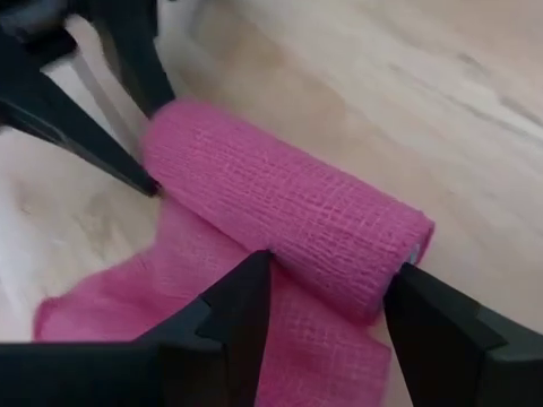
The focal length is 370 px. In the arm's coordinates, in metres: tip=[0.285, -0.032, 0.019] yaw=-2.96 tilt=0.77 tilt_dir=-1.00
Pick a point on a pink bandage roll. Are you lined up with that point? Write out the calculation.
Pink bandage roll: at (286, 204)
Spot straight below the gripper: (330, 267)
Gap right in the picture ≈ -0.010 m
Gap up in the picture ≈ 0.018 m
Picture right, in the arm's axes = (cos(yaw), sin(yaw)) = (cos(-2.96), sin(-2.96)) = (-0.984, -0.181)
Picture up, in the arm's axes = (-sin(yaw), cos(yaw)) = (0.181, -0.984)
Move = gap right * picture right + gap up * picture up = -0.010 * (-0.984, -0.181) + 0.018 * (0.181, -0.984) = (0.013, -0.016) m
Target = tip + move = (0.285, -0.032) + (0.013, -0.016) = (0.298, -0.048) m
Distance to move = sqrt(0.013^2 + (-0.016)^2) = 0.021 m
Lined up (within 0.02 m)? 0.021 >= 0.02, so no
